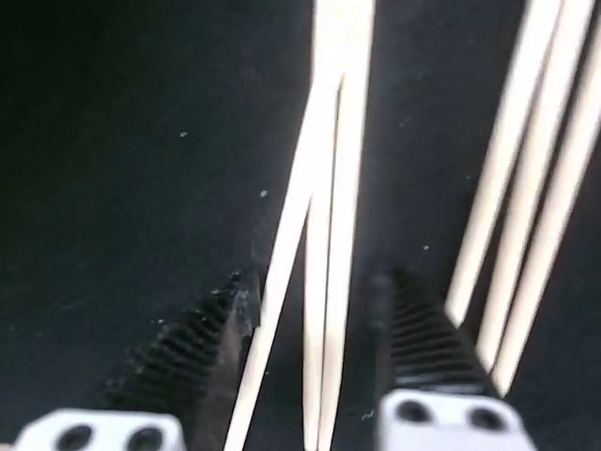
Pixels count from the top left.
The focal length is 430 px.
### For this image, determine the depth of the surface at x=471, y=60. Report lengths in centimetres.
About 10.0 cm.

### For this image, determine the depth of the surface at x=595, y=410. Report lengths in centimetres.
About 14.4 cm.

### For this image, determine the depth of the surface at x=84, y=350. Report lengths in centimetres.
About 12.7 cm.

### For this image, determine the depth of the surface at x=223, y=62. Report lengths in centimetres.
About 9.8 cm.

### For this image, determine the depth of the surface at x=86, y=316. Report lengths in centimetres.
About 12.2 cm.

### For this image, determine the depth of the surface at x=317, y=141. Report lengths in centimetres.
About 10.6 cm.

